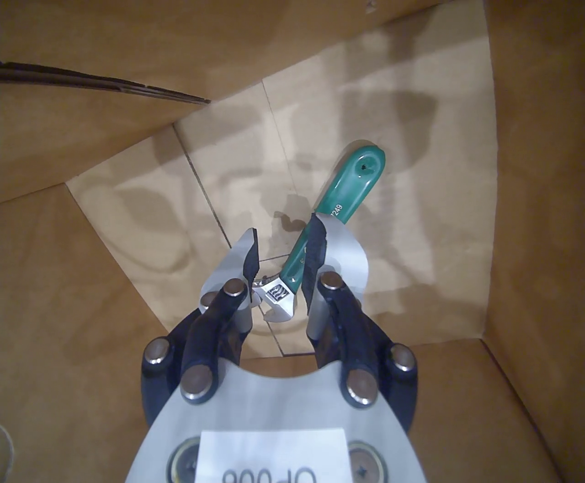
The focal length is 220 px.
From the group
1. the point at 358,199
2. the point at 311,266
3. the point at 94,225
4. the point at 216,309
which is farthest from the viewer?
the point at 94,225

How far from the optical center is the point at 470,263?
0.141m

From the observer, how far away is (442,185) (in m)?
0.123

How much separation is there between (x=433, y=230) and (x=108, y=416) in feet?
0.896

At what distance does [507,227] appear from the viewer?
11.7 centimetres

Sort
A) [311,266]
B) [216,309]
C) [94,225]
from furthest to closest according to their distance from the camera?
[94,225] > [311,266] > [216,309]

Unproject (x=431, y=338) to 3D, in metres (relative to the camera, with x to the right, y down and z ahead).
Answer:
(0.122, 0.088, 0.175)

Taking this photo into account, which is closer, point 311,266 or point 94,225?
point 311,266

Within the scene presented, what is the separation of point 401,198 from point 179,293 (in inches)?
7.63

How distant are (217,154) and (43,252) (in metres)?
0.139

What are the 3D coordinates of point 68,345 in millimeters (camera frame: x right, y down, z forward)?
(-153, 80, 144)

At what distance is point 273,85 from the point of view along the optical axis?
0.372 ft

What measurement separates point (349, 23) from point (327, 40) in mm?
12

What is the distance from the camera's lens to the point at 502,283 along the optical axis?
0.428 feet

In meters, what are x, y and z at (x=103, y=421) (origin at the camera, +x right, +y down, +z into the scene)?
(-0.138, 0.143, 0.151)

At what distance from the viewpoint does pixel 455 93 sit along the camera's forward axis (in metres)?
0.102

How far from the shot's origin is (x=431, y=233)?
0.449 feet

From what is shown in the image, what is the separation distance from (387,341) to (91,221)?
22.7 centimetres

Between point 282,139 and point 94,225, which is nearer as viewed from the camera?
point 282,139

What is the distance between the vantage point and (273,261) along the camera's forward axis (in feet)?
0.538

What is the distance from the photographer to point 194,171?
143 millimetres

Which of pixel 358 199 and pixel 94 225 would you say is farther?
pixel 94 225

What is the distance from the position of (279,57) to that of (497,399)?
0.238 m
